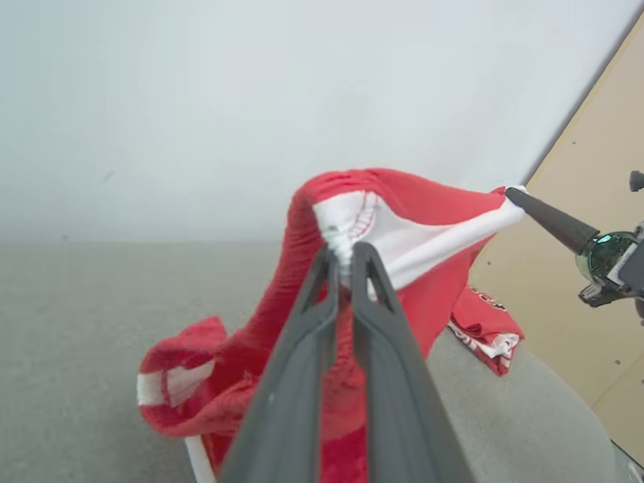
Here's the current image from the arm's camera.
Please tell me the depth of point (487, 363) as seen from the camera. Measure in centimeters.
50.9 centimeters

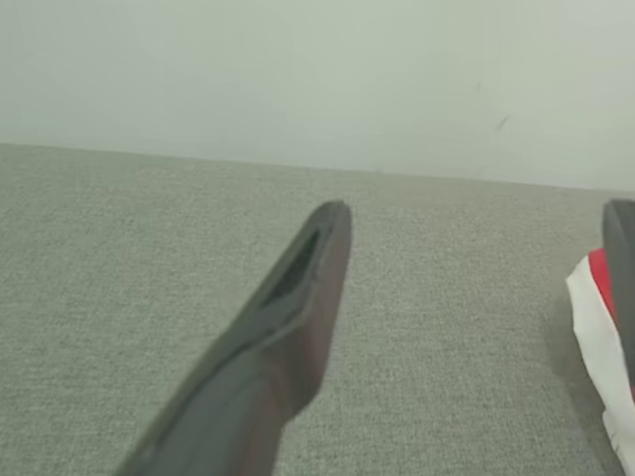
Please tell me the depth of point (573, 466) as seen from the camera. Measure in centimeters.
23.7 centimeters

